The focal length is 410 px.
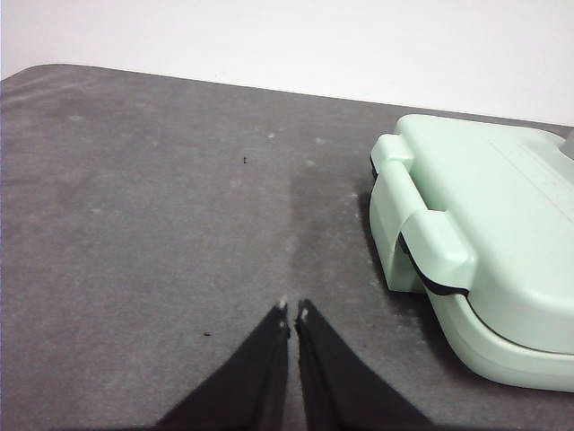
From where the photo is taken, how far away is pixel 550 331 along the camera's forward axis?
0.197m

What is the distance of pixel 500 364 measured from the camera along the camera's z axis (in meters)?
0.215

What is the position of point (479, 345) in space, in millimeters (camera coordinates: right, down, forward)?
(99, 69, 218)

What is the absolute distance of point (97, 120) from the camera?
0.492m

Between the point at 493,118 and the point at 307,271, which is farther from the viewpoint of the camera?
the point at 493,118

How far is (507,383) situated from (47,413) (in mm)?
244

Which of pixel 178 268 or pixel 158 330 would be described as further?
pixel 178 268

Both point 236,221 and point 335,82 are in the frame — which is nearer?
point 236,221

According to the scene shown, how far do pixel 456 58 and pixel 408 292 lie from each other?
522 millimetres

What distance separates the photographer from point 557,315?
19.3 cm

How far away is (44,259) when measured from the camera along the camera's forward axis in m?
0.289

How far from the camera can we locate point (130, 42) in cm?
64.3

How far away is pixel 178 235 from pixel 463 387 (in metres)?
0.230

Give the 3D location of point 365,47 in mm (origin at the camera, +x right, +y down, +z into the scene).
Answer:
(116, -273, 660)

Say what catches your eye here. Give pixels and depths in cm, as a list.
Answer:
- griddle (502, 233): 23.1 cm

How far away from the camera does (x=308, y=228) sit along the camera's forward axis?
1.190 ft

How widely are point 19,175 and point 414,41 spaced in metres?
0.582

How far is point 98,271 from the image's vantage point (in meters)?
0.286
